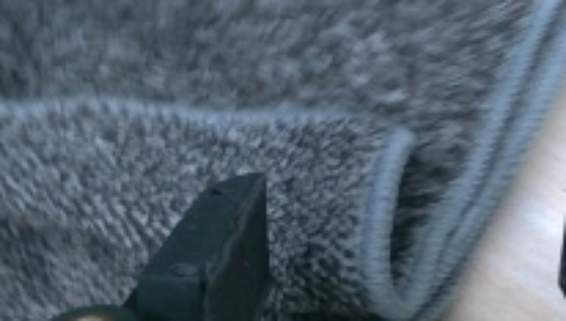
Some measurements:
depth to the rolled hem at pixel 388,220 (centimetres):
11
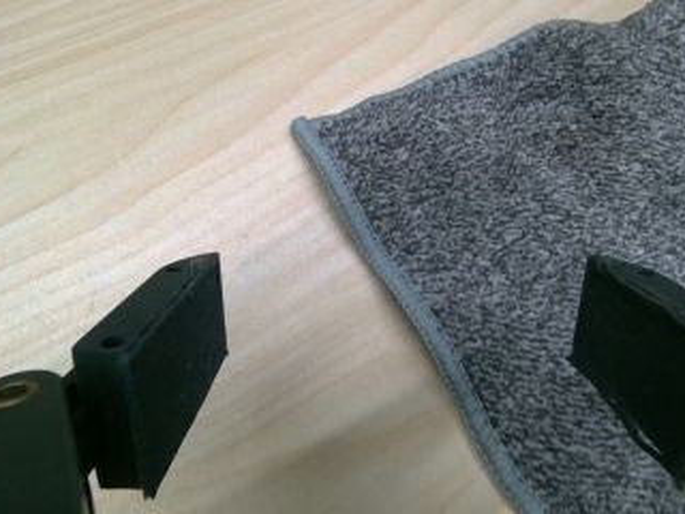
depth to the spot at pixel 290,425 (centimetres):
12
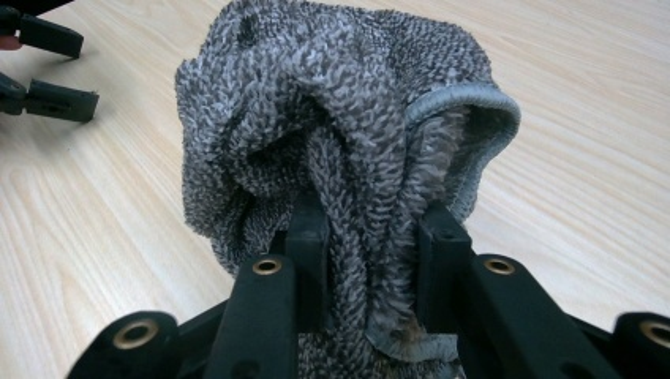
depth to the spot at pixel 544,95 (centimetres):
26
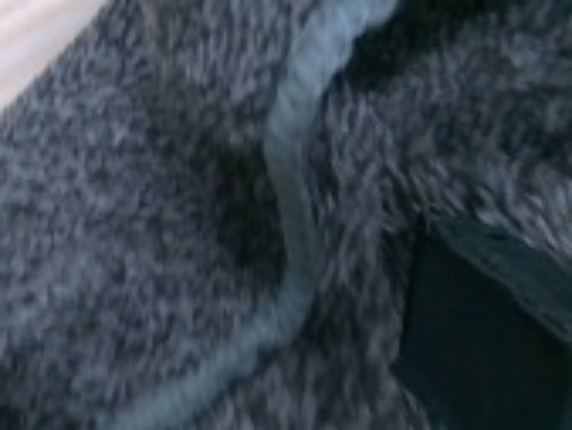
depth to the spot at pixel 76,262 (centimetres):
12
